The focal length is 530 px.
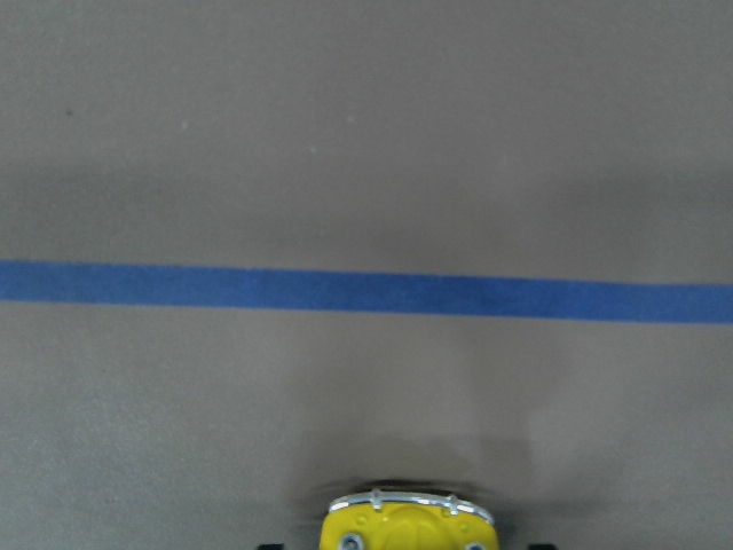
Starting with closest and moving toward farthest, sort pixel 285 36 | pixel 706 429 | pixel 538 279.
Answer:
1. pixel 285 36
2. pixel 538 279
3. pixel 706 429

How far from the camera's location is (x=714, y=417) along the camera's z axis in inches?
5.53

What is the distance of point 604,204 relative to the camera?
11.4cm

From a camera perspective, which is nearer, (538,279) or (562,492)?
(538,279)

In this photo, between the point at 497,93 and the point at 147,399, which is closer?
the point at 497,93

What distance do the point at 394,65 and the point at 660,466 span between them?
0.424ft

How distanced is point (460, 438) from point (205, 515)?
0.077 meters

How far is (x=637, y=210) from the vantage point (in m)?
0.115

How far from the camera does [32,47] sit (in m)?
0.099

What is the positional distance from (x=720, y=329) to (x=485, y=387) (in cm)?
5.8

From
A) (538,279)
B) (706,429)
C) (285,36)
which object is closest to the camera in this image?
(285,36)

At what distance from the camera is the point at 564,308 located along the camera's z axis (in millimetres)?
125

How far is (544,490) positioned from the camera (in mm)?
151

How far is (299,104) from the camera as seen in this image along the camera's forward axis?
105mm

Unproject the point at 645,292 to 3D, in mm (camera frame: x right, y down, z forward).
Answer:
(65, 4, 124)

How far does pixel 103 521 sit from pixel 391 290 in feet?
0.366

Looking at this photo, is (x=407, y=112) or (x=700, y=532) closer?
(x=407, y=112)

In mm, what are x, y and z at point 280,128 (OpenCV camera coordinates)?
(-17, -30, 106)

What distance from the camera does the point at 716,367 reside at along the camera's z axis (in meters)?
0.133

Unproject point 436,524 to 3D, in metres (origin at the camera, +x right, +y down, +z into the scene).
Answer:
(0.018, 0.064, 0.138)

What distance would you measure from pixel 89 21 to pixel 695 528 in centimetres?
20.4

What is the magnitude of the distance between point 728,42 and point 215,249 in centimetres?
11.1

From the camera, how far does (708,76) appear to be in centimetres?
10.3
